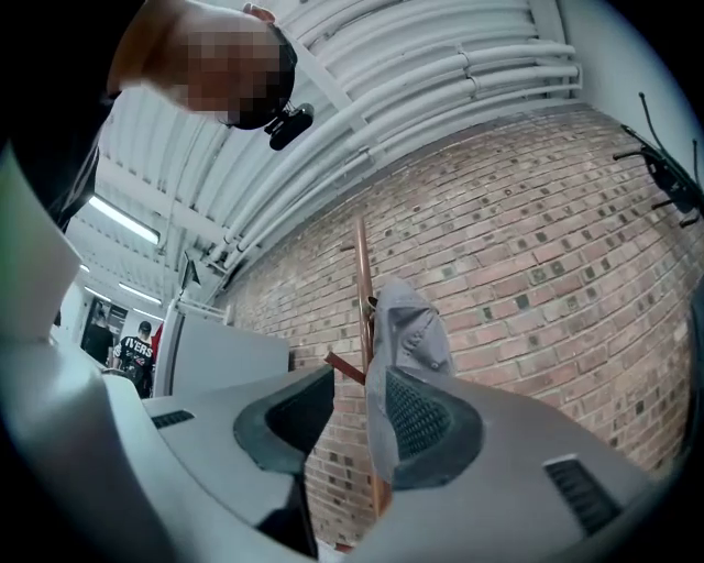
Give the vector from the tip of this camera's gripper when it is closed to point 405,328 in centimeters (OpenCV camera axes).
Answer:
(6.7, 0.1, 7.9)

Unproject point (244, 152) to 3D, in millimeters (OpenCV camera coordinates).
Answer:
(-963, -1143, 1088)

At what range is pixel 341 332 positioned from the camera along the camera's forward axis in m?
0.698

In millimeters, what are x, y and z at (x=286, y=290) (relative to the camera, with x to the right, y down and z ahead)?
(-467, 64, 1104)

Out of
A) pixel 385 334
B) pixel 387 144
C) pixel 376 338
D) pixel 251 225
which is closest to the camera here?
pixel 385 334

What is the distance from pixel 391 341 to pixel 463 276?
46.5 centimetres

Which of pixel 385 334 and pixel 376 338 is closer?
pixel 385 334

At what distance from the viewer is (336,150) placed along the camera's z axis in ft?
2.999

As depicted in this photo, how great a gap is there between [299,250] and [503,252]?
121.3 cm

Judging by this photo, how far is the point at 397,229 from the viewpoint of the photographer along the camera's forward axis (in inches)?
29.42

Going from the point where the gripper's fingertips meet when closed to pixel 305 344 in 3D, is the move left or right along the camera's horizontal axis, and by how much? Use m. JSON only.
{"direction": "left", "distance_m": 0.240}

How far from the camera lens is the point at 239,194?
4.688 feet

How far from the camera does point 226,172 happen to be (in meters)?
1.195

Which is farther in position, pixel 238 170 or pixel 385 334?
pixel 238 170

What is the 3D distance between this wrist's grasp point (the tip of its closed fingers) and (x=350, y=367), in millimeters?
160

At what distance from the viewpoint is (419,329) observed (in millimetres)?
184

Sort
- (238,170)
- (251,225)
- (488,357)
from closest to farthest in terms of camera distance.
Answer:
(488,357) < (238,170) < (251,225)

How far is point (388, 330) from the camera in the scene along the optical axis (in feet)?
0.599

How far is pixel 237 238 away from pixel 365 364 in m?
1.933

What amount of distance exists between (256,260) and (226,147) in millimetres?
1229

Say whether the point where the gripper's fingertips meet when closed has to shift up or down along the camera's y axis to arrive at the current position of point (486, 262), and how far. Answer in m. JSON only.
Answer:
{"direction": "up", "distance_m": 0.118}

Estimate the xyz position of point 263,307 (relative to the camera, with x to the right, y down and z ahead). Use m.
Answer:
(-0.726, 0.207, 1.231)

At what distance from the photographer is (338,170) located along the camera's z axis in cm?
103.1

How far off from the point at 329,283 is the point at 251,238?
3.663 ft

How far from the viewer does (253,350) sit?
611mm

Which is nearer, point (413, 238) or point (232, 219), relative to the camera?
point (413, 238)

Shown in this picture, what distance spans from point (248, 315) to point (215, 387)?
3.502 ft
